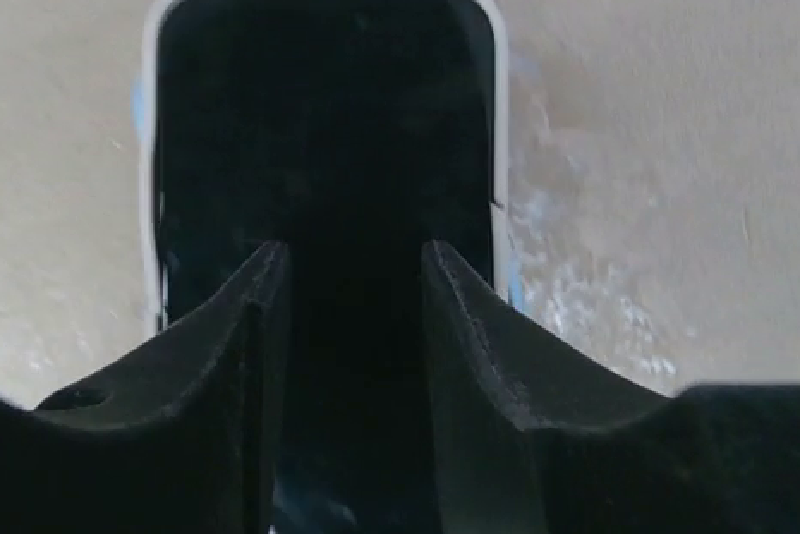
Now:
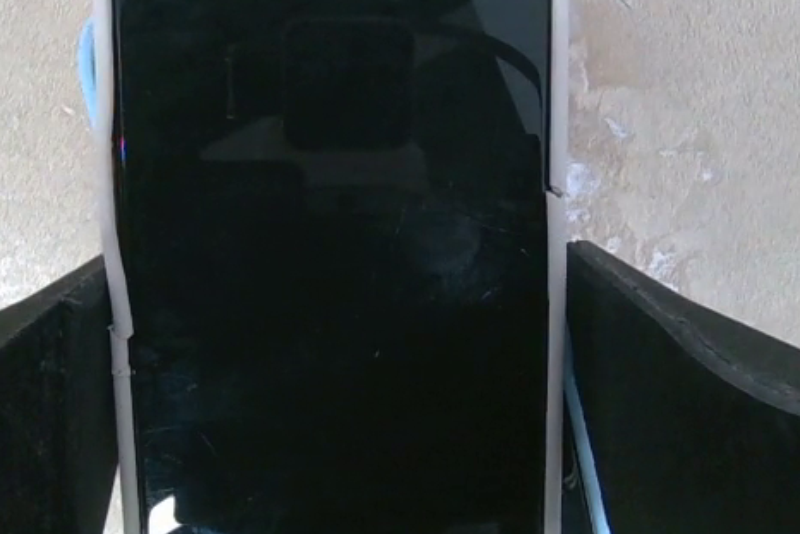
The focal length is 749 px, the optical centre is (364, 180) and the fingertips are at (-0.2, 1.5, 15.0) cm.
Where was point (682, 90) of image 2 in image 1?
[629, 131]
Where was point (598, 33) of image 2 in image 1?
[557, 83]
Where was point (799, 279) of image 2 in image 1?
[736, 291]
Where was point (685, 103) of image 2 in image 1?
[632, 142]
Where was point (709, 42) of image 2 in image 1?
[651, 90]
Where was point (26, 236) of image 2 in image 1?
[79, 249]
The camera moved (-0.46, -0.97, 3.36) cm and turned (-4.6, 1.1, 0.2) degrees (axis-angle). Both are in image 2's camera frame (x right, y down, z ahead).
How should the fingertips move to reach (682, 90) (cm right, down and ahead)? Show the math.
In image 1: (629, 131)
Lens distortion: small
With the camera's turn undone = (629, 131) rotated by (4.6, -1.1, -0.2) degrees = (615, 70)
Disparity in x = 615 − 682 = -67 px
Pixels from centre = 615 − 364 = 251 px
Depth = (focal length × move right − pixels from centre × move ahead) ÷ disparity = (749 × (-0.46) − 251 × 3.36) ÷ (-67) = (-344.54 − 843.36) ÷ (-67) = -1187.9 ÷ (-67) = 17.7 cm
Right of the camera = (x − centre x) × depth ÷ focal length = (682 − 364) × 17.7 ÷ 749 = 7.5 cm
Down from the camera = (y − centre y) × depth ÷ focal length = (90 − 180) × 17.7 ÷ 749 = -2.1 cm
Offset = (right, down, depth) − fingertips = (7.5, -2.1, 17.7) − (-0.2, 1.5, 15.0) = (7.7, -3.6, 2.7) cm
Between the fingers? no
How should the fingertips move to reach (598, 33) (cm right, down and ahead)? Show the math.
In image 1: (557, 83)
Lens distortion: small
With the camera's turn undone = (557, 83) rotated by (4.6, -1.1, -0.2) degrees = (544, 21)
Disparity in x = 544 − 598 = -54 px
Pixels from centre = 544 − 364 = 180 px
Depth = (focal length × move right − pixels from centre × move ahead) ÷ disparity = (749 × (-0.46) − 180 × 3.36) ÷ (-54) = (-344.54 − 604.8) ÷ (-54) = -949.34 ÷ (-54) = 17.6 cm
Right of the camera = (x − centre x) × depth ÷ focal length = (598 − 364) × 17.6 ÷ 749 = 5.5 cm
Down from the camera = (y − centre y) × depth ÷ focal length = (33 − 180) × 17.6 ÷ 749 = -3.5 cm
Offset = (right, down, depth) − fingertips = (5.5, -3.5, 17.6) − (-0.2, 1.5, 15.0) = (5.7, -5.0, 2.6) cm
Between the fingers? no
